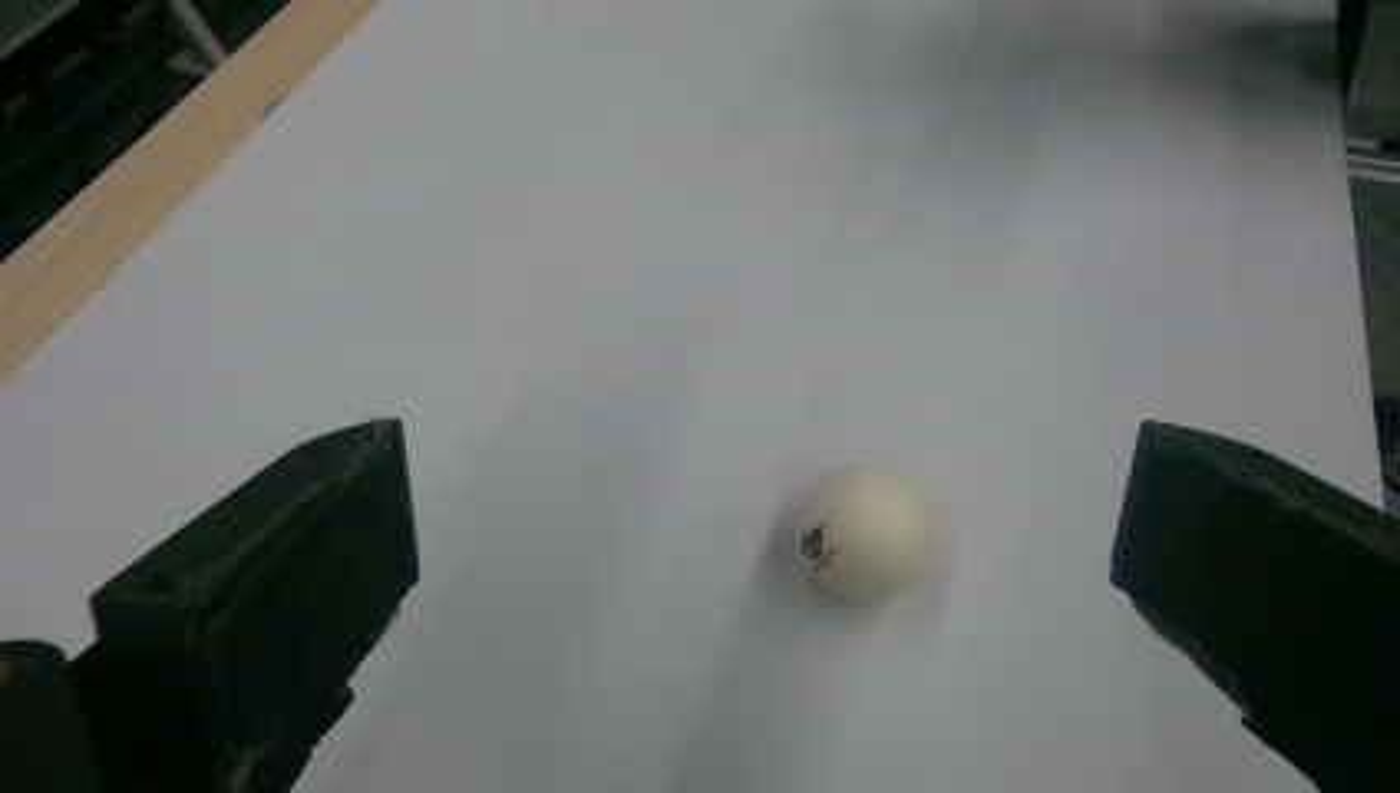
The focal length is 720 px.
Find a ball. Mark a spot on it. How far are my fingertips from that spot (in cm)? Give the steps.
Where the fingertips would meet: pixel (761, 444), depth ~ 11.4 cm
Ball: pixel (866, 533), depth ~ 19.8 cm
Ahead = object depth - fingertip depth = 19.8 - 11.4 = 8.4 cm
Right of the fingertips ~ 3.6 cm
Down from the fingertips ~ 3.0 cm
Total distance = sqrt(ahead**2 + right**2 + down**2) = sqrt(8.4**2 + 3.6**2 + 3.0**2) = 9.6 cm
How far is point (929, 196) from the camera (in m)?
0.314
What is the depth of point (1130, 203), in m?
0.300
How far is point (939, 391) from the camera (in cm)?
26.2
